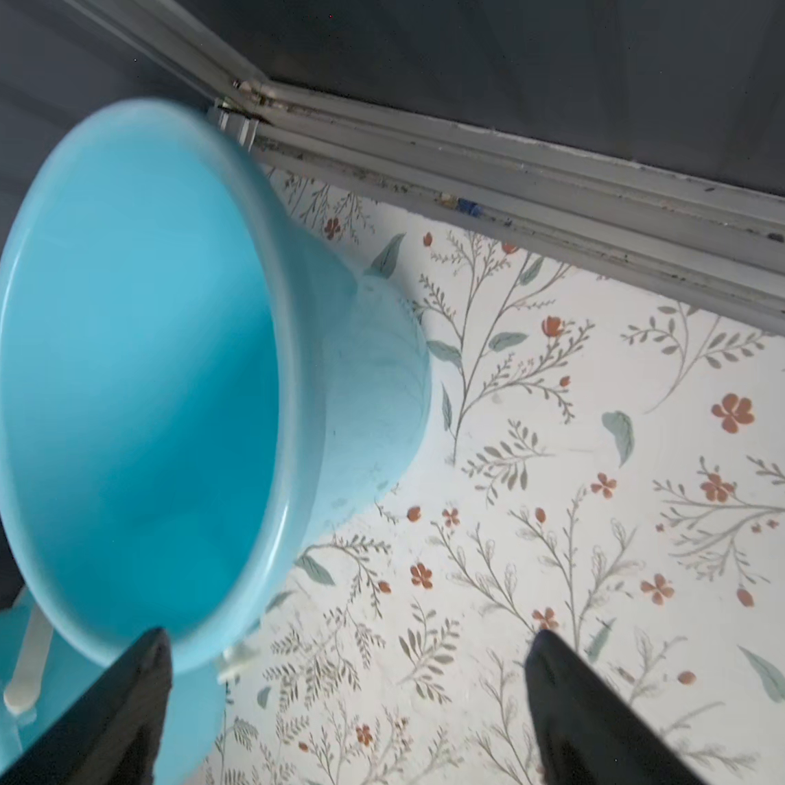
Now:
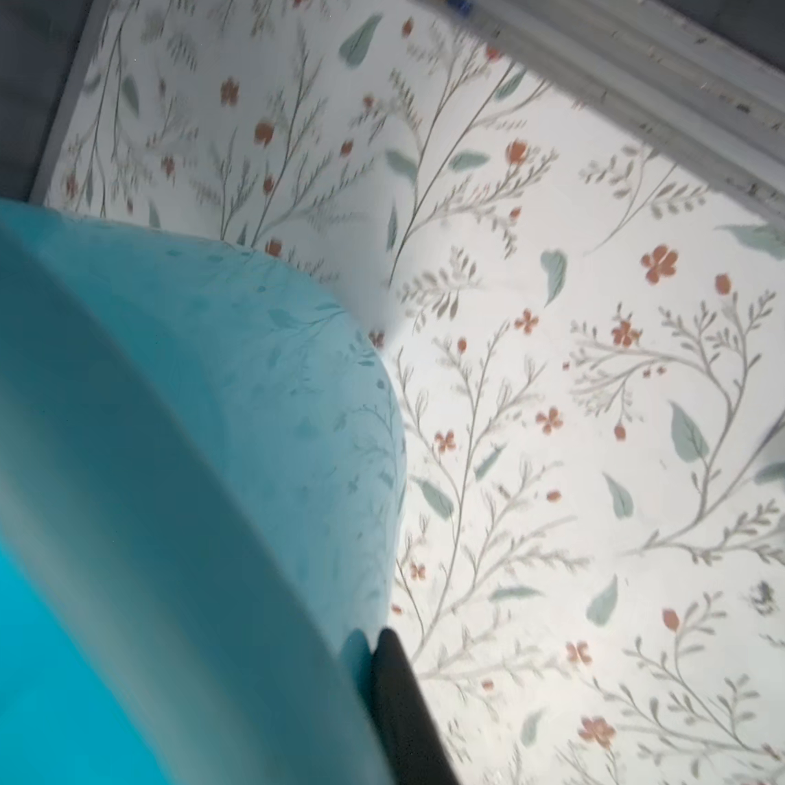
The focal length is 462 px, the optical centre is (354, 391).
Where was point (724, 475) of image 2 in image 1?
out of view
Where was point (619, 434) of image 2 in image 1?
[745, 600]
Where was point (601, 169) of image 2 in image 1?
[642, 330]
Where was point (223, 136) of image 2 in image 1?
hidden
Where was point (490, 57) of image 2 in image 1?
[507, 252]
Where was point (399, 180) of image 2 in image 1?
[445, 366]
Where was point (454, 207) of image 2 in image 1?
[503, 383]
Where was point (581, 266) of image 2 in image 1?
[647, 424]
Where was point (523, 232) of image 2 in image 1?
[577, 398]
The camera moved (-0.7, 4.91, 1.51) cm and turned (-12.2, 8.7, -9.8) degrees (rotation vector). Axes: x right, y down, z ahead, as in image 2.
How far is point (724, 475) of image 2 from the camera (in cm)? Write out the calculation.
Match in image 1: out of view, so can't triangulate
Depth by eye ≈ 24.0 cm
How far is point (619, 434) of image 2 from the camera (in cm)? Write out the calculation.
Match in image 1: (745, 600)
Lens distortion: small, but non-square pixels can throw off triangulation
Depth by eye ≈ 25.7 cm
